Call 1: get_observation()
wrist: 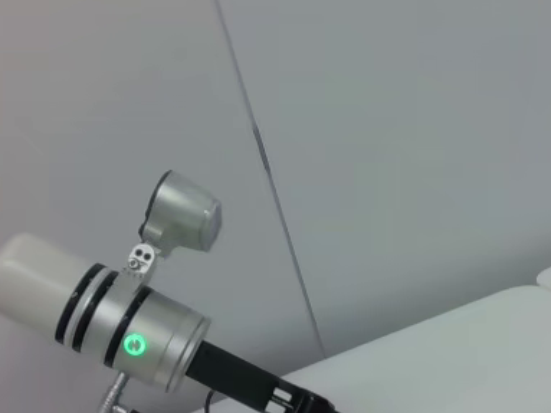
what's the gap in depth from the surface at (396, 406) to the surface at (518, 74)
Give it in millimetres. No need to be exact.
175 mm
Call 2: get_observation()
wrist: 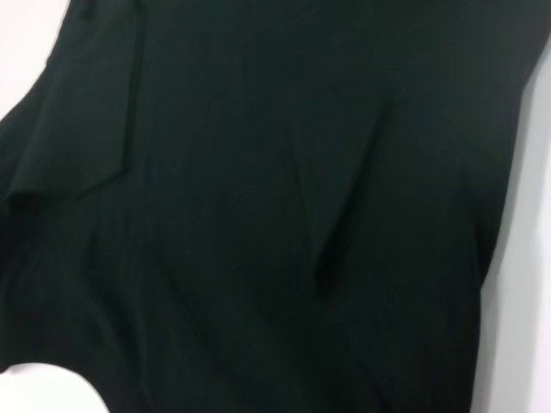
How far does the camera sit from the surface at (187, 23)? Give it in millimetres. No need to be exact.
417 mm
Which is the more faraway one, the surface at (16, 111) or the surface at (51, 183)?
The surface at (16, 111)
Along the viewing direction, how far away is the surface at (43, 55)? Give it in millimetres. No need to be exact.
548 mm
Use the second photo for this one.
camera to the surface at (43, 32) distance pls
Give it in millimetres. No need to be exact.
571 mm
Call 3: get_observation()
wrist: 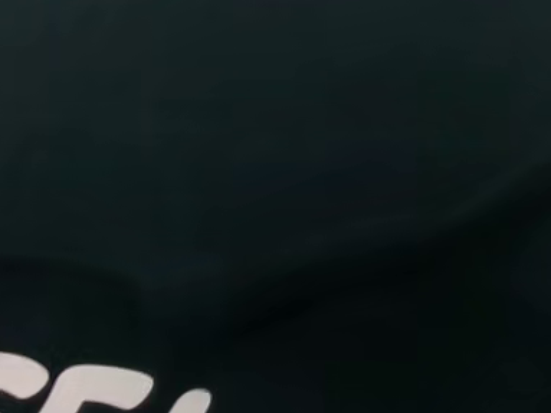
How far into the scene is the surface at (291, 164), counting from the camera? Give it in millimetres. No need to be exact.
318 mm
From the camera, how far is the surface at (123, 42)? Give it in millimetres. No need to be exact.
405 mm
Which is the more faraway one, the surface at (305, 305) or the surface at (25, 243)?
The surface at (25, 243)
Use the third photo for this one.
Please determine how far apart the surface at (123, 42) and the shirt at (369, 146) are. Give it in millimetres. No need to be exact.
148 mm
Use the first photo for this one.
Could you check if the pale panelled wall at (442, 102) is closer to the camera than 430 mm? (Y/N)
N
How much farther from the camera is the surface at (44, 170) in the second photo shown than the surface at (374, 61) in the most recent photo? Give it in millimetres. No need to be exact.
115 mm
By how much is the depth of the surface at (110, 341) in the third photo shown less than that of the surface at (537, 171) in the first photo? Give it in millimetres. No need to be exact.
597 mm
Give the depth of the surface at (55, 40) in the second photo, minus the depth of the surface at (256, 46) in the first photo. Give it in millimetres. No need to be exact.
-266 mm
